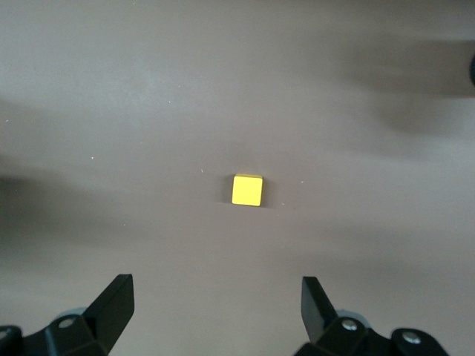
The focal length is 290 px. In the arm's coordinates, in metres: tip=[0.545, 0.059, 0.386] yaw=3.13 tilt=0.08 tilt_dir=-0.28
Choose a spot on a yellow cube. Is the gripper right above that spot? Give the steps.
Yellow cube: at (248, 185)
Going straight down, the gripper lands at: (247, 194)
Gap right in the image ≈ 0.002 m
Gap up in the image ≈ 0.017 m
Image right, in the arm's axes = (cos(yaw), sin(yaw)) = (cos(3.13), sin(3.13)) = (-1.000, 0.012)
Image up, in the arm's axes = (-sin(yaw), cos(yaw)) = (-0.012, -1.000)
Move = gap right · image right + gap up · image up = 0.002 · (-1.000, 0.012) + 0.017 · (-0.012, -1.000) = (-0.002, -0.017) m
New position = tip + move = (0.545, 0.059) + (-0.002, -0.017) = (0.543, 0.042) m
Length of the move = √((-0.002)² + (-0.017)²) = 0.017 m
Lined up (within 0.02 m)? 0.017 < 0.02, so yes
